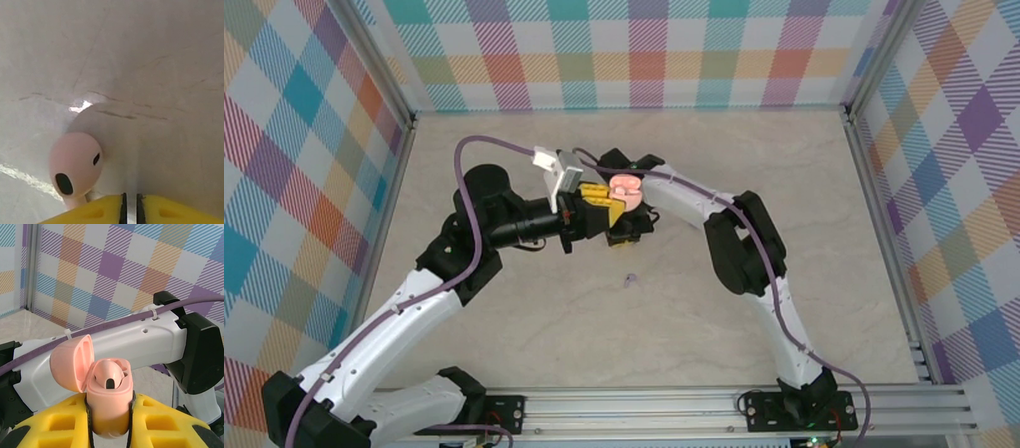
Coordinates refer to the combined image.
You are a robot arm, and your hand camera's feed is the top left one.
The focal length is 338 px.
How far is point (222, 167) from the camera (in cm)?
8.2
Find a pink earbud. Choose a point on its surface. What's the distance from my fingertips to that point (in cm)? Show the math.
Where the fingertips would meet: at (130, 212), depth ≈ 9.3 cm
Pink earbud: at (75, 168), depth ≈ 8.0 cm
Forward = object depth − fingertip depth = 8.0 − 9.3 = -1.3 cm
Right of the fingertips ≈ -1.3 cm
Down from the fingertips ≈ -1.5 cm
Distance = √(forward² + right² + down²) = √((-1.3)² + (-1.3)² + (-1.5)²) = 2.4 cm
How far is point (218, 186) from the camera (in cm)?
8.5
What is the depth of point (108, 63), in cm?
8.0
